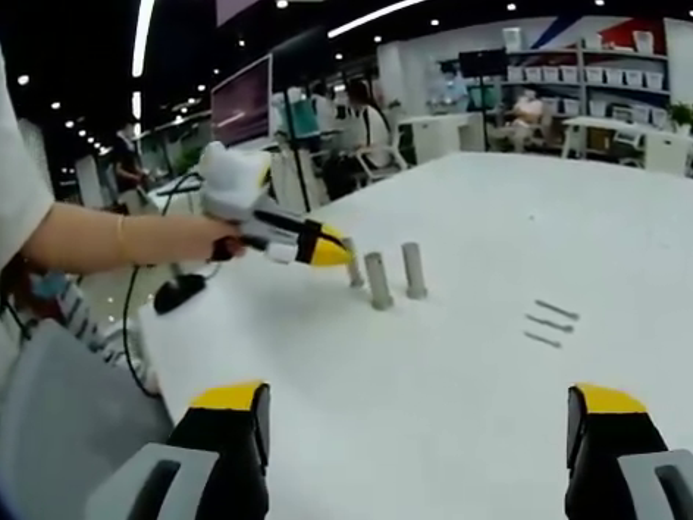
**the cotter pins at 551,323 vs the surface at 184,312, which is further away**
the surface at 184,312

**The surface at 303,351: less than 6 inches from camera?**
no

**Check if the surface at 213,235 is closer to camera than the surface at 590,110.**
yes

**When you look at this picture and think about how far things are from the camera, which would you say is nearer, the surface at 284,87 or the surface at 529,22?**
the surface at 284,87

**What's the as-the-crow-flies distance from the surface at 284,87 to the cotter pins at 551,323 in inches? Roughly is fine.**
roughly 83 inches

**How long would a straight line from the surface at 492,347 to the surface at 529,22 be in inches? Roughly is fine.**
roughly 241 inches

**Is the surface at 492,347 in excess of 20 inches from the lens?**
no

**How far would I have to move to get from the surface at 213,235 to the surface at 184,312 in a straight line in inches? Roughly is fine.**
roughly 8 inches

